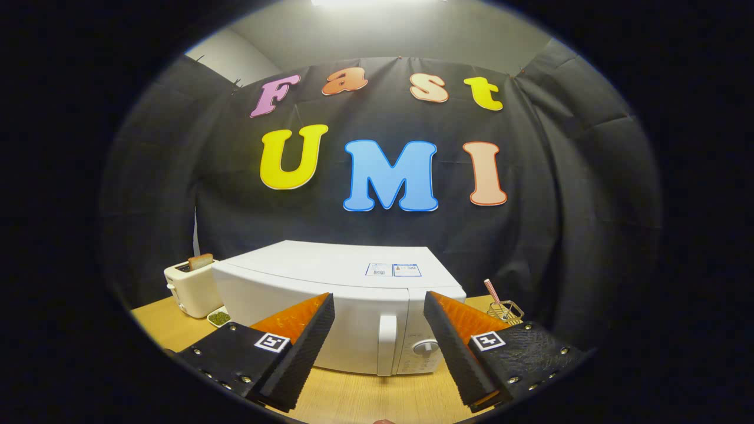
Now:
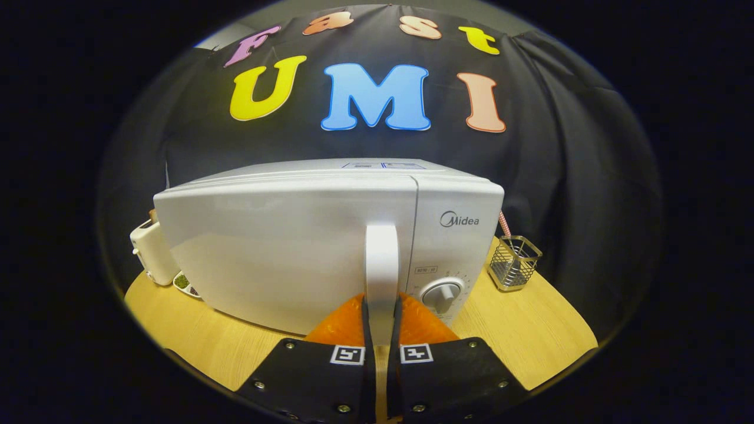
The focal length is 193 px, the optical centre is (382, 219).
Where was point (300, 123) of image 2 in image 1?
[325, 200]
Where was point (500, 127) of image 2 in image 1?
[502, 198]
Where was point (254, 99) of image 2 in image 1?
[283, 168]
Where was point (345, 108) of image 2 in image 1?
[364, 190]
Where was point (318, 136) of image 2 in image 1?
[341, 215]
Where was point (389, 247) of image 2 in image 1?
[389, 332]
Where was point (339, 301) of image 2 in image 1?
[359, 355]
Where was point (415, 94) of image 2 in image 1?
[425, 174]
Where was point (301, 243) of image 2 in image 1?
[340, 325]
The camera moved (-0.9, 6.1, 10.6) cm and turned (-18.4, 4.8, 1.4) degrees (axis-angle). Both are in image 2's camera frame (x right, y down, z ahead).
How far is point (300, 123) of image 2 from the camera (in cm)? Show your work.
Match in image 1: (325, 200)
Lens distortion: too large to triangulate
Depth ≈ 48.0 cm
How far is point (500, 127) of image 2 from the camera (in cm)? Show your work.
Match in image 1: (502, 198)
Lens distortion: too large to triangulate
Depth ≈ 51.1 cm
